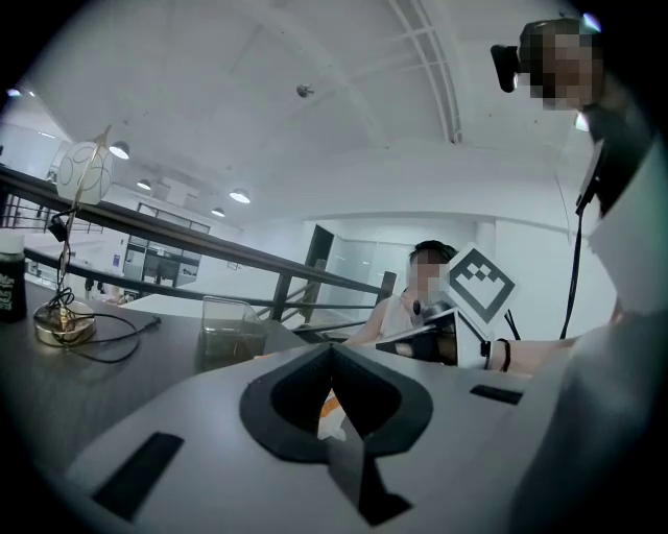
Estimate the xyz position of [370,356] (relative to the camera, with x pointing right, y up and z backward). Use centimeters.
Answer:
(2.2, -5.1, -8.3)

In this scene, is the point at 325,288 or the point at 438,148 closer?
the point at 438,148

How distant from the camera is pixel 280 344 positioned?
0.421m

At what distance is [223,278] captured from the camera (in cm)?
173.9

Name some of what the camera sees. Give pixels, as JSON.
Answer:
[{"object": "holder", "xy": [232, 329]}]

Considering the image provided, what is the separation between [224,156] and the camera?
273.3 cm

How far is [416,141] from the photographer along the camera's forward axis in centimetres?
186.8

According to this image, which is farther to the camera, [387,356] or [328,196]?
[328,196]

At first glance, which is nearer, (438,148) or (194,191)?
(438,148)

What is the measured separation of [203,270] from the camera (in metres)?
4.696

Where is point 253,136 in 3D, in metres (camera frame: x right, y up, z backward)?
(-1.493, 2.506, -2.303)

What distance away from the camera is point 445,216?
1606 millimetres

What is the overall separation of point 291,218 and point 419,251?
3070mm

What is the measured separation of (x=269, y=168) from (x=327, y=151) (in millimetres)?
1471

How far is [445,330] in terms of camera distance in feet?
0.337

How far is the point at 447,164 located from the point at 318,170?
2320 mm

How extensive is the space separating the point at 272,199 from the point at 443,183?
3660mm

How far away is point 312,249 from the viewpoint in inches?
152.57
